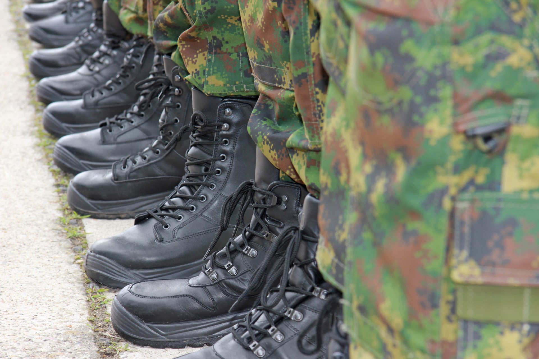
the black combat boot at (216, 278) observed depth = 103.5 cm
